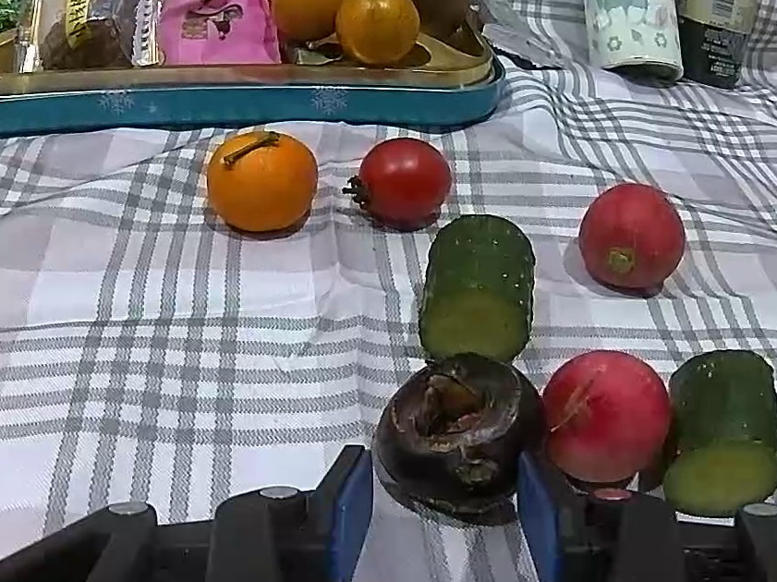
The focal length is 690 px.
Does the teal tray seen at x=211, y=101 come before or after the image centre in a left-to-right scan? Before.
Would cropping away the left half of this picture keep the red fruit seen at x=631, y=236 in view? Yes.
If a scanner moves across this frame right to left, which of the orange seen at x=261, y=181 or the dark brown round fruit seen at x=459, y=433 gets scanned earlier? The dark brown round fruit.
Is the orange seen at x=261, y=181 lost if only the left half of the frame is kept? No.
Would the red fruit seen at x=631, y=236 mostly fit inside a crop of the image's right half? Yes.
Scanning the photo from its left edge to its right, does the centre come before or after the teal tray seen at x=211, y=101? After.
